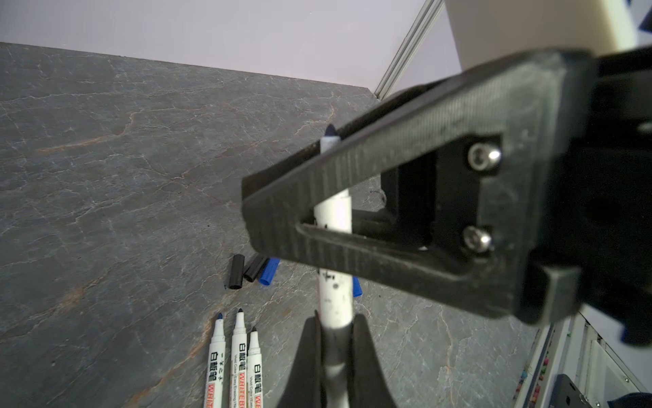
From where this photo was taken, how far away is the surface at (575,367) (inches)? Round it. Around 16 inches.
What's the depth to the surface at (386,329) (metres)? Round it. Around 0.30 metres.
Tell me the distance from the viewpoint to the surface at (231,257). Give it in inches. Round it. Around 11 inches.
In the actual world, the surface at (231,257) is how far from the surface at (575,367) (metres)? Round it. Around 0.62 metres.
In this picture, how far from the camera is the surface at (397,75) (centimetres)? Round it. Around 73 centimetres.
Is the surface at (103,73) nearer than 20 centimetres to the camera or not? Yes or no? No.
